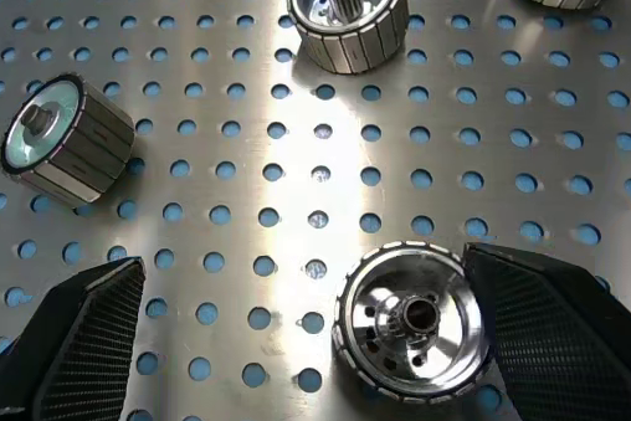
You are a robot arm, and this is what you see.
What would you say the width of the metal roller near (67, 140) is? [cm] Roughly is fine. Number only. 4
